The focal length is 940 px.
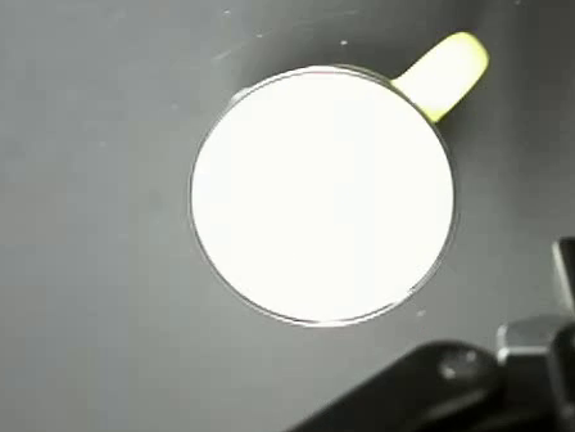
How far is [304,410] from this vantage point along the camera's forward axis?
0.458 m

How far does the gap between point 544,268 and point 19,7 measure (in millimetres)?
257

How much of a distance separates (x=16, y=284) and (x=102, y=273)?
0.038m

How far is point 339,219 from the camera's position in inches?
13.49

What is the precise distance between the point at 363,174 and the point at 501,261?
0.123 m

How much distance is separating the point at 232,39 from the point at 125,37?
45mm

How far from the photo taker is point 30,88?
17.02 inches

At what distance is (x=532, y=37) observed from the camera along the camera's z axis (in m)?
0.404

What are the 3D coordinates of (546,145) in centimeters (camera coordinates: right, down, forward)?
(11.7, -3.2, 41.5)

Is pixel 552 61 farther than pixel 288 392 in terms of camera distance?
No

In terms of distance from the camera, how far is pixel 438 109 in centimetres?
33.9

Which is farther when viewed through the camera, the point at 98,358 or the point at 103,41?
the point at 98,358

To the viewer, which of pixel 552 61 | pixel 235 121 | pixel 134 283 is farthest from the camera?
pixel 134 283

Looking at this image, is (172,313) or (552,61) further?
(172,313)

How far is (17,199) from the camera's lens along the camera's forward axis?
44.5cm

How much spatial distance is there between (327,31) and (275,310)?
0.132m

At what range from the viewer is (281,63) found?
0.418m

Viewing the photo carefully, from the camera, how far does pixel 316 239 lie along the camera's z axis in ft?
1.132

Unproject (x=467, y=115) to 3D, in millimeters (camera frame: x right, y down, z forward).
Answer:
(81, -45, 415)

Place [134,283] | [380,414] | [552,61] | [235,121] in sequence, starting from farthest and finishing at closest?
1. [134,283]
2. [552,61]
3. [235,121]
4. [380,414]

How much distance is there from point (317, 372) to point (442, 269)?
7.7cm

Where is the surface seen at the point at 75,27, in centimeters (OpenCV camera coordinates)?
(-8.8, -8.1, 42.4)

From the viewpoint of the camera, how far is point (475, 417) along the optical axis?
4.46 inches
